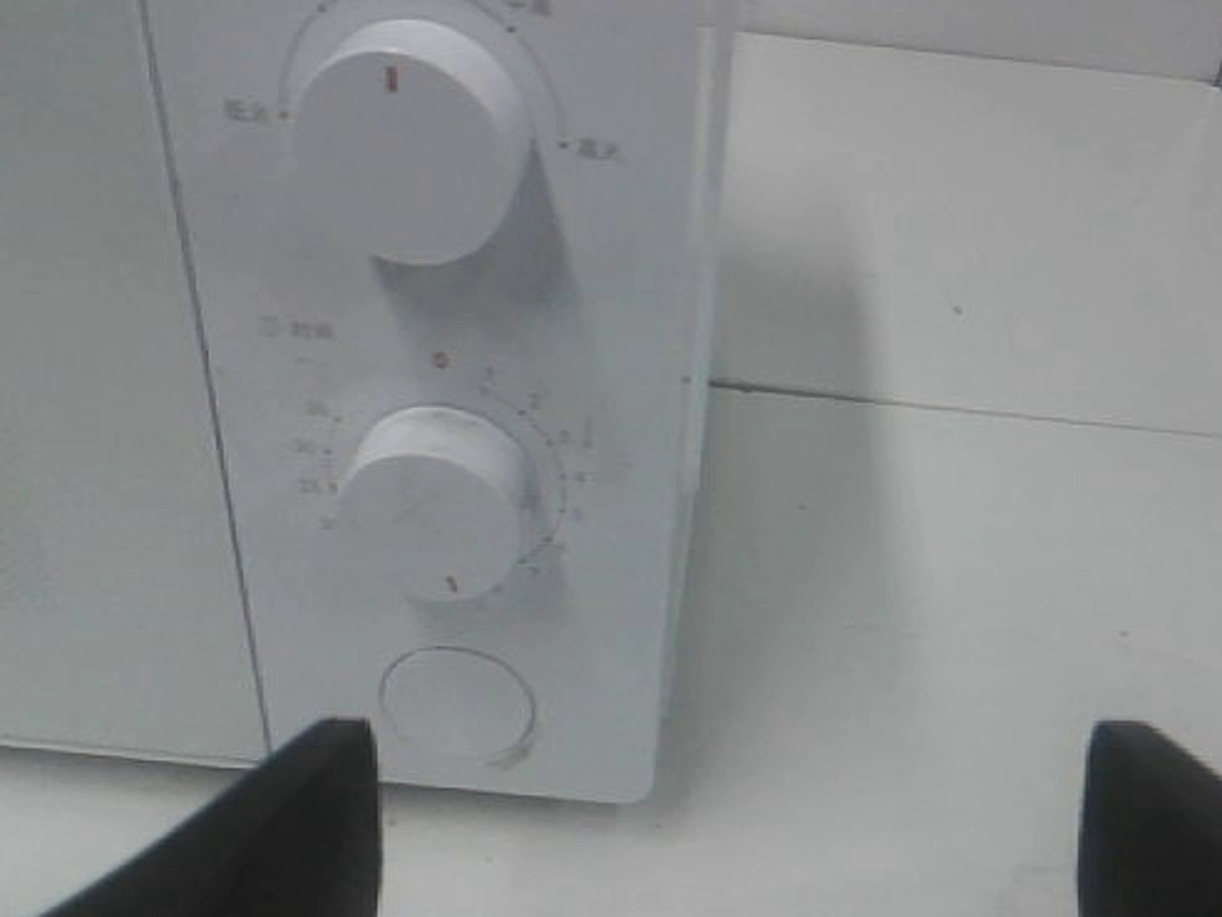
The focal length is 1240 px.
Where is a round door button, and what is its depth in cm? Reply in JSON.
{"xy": [453, 707], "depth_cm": 29.1}
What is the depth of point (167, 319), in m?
0.240
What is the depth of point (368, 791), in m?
0.113
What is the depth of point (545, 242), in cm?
22.7
